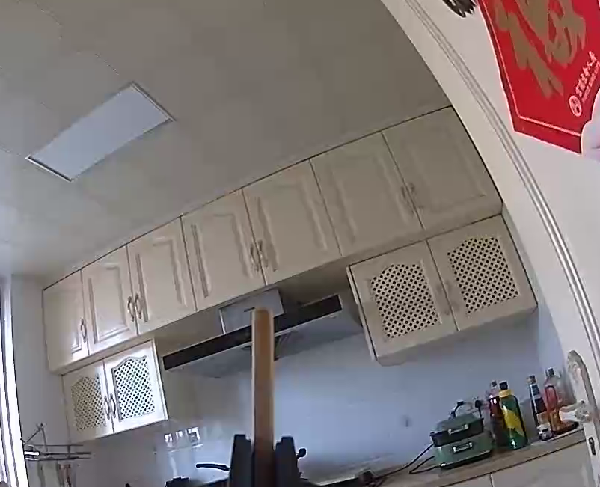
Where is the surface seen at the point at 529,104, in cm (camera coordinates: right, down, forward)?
(31.0, -20.1, 55.8)

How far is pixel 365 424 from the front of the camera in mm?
1997

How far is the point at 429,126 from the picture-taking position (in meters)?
2.03

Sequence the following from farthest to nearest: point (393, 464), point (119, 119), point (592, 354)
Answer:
point (393, 464) > point (119, 119) > point (592, 354)

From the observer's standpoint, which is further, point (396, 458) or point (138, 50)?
point (396, 458)

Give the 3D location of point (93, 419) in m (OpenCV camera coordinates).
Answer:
(-1.128, 0.932, 2.221)

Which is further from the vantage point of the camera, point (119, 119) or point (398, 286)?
point (398, 286)

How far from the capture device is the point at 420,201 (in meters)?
1.93

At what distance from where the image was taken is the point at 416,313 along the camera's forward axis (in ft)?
6.12

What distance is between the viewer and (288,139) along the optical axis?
2053mm

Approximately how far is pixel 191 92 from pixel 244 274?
2.775 feet

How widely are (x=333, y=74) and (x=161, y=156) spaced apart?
31.24 inches

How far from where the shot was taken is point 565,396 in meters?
1.45

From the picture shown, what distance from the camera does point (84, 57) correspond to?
1.34 m

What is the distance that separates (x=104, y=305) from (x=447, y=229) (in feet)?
5.75

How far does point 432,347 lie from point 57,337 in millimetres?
2019

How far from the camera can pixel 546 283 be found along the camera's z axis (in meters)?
0.67

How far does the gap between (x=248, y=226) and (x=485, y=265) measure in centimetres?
107.7

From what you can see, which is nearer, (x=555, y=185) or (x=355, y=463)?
(x=555, y=185)

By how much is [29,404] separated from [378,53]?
238.7 cm

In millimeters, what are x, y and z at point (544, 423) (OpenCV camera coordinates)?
(913, 607, 1434)

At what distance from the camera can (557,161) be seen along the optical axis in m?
0.54

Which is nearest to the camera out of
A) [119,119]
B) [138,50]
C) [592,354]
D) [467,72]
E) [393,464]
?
[592,354]
